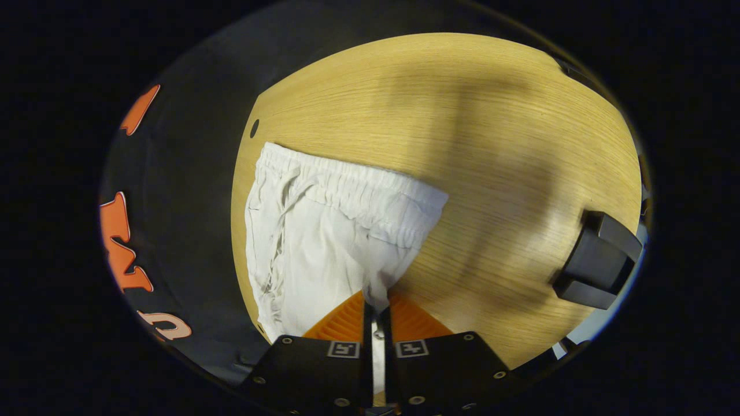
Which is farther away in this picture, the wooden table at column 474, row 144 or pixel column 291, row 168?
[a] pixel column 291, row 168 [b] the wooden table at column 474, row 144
a
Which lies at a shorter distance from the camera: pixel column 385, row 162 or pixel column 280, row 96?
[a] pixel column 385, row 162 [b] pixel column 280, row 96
a
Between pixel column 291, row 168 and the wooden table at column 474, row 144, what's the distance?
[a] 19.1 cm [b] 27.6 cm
a
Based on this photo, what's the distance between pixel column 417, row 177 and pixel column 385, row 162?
3.2 cm.
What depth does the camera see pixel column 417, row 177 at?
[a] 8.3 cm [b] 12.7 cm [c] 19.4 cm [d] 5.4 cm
b
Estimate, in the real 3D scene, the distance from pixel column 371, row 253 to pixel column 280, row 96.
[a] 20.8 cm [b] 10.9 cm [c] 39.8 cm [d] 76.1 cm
c
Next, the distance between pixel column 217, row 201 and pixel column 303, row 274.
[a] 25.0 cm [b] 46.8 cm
b
